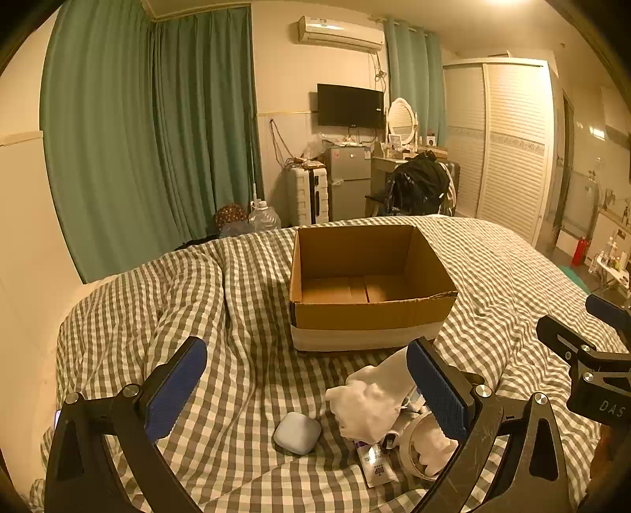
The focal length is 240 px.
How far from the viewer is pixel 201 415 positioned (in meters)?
0.218

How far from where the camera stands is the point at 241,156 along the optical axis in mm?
1822

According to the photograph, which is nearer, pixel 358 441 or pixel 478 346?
pixel 358 441

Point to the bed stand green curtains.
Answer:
[150, 130]

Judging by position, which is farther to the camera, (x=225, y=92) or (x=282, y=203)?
(x=282, y=203)

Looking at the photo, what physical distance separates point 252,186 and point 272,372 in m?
1.949

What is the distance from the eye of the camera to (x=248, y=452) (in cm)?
21.1

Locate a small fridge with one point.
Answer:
(349,182)

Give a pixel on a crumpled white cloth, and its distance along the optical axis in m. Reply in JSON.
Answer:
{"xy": [366, 407], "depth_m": 0.217}

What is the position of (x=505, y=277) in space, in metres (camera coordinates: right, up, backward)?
(0.485, -0.021, -0.456)

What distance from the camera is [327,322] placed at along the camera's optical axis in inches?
11.63

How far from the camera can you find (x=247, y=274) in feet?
1.567

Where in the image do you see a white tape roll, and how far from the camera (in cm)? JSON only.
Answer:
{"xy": [424, 446], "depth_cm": 18.7}

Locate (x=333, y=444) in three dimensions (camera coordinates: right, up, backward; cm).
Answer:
(2.8, -20.1, -22.5)

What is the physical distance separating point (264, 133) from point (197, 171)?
64.2 cm

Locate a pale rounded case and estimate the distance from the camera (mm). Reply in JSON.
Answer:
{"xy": [297, 432], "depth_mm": 235}

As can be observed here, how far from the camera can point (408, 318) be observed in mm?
291

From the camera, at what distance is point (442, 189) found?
54.02 inches

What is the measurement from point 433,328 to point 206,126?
201.9 centimetres

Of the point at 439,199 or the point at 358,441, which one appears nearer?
the point at 358,441

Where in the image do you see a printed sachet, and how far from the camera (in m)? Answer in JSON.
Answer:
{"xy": [376, 462], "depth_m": 0.199}

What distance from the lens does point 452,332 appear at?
13.70 inches

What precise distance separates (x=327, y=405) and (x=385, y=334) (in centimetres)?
12.1
